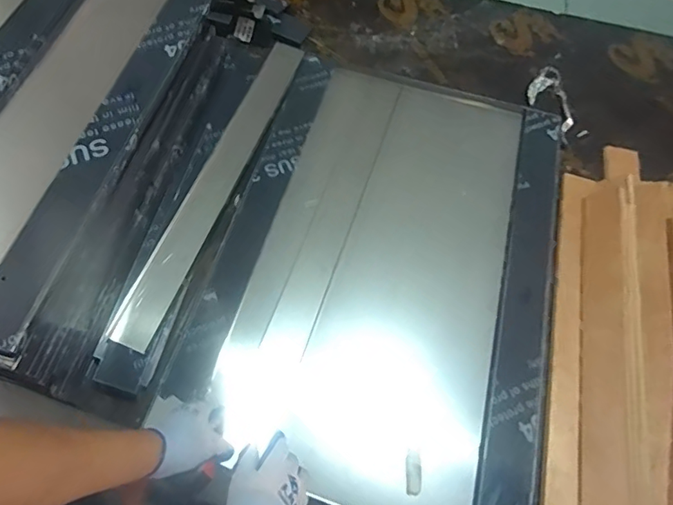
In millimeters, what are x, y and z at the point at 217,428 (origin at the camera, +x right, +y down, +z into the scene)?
(-165, 241, 678)

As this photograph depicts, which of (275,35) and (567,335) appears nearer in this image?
(567,335)

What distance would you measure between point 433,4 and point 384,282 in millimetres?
775

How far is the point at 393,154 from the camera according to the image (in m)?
1.015

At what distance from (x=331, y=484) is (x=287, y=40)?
0.900 meters

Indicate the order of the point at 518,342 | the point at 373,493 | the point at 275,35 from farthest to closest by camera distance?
the point at 275,35
the point at 518,342
the point at 373,493

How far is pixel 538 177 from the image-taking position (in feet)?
3.324

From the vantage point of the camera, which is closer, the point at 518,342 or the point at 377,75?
the point at 518,342

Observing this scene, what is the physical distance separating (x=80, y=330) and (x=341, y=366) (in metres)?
0.411

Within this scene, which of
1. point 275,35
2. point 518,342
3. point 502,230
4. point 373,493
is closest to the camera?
point 373,493

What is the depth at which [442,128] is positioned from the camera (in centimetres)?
105.9

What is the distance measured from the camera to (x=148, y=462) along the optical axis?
0.562 m

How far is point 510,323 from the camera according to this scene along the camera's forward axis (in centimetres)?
87.5

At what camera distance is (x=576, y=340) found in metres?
0.860

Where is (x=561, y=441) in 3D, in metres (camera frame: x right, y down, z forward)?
(0.329, 0.278, 0.810)

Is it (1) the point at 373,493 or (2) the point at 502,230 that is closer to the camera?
(1) the point at 373,493

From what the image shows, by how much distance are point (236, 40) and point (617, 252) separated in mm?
868

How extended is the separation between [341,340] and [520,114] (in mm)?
626

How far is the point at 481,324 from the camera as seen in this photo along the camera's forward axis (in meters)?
0.883

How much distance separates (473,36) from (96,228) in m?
0.994

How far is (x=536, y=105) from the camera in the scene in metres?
1.120

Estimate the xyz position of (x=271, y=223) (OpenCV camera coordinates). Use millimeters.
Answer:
(-121, -53, 896)

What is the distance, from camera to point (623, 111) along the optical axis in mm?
1140
